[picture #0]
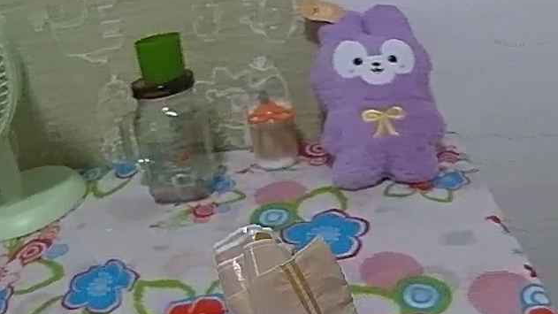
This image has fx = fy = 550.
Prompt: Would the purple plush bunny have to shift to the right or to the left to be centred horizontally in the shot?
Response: left

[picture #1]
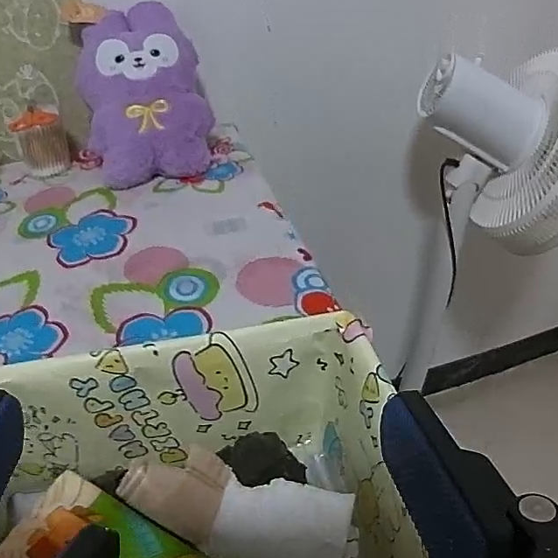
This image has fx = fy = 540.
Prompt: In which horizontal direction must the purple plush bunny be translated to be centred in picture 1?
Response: right

